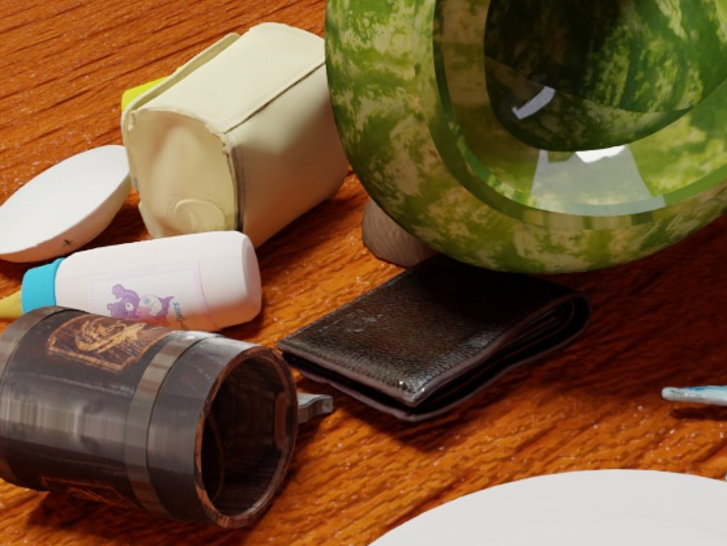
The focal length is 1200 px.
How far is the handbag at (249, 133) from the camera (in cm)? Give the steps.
Edge pixels: (121, 133), (338, 133)
Real size ≈ 12.2 cm
Size in the image = 338 − 121 = 217 px
Distance from the camera = focal length × real size / size in the image = 1200 × 12.2 / 217 = 67.5 cm
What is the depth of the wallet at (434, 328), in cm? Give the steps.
Edge pixels: (279, 348), (589, 302)
Real size ≈ 14.7 cm
Size in the image = √((589 − 279)² + (348 − 302)²) = 313 px
Distance from the camera = focal length × real size / size in the image = 1200 × 14.7 / 313 = 56.4 cm
